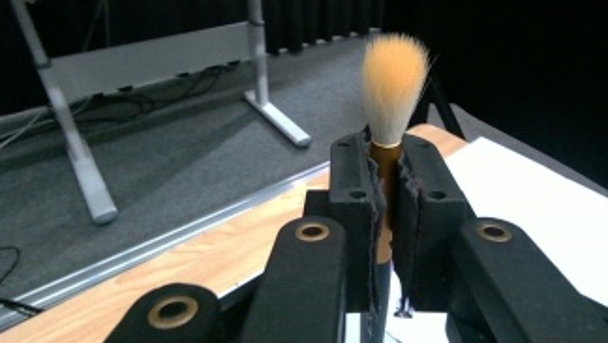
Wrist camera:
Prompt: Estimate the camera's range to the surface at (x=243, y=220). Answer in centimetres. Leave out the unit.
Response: 47.8

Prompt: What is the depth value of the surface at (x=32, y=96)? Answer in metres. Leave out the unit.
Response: 1.853

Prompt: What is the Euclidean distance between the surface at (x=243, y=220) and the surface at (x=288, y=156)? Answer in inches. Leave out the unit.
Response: 45.3

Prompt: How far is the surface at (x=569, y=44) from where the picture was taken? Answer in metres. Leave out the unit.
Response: 0.944

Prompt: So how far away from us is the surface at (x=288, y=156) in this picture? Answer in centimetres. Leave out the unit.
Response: 162.2

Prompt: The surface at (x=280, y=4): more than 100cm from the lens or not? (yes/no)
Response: Yes.

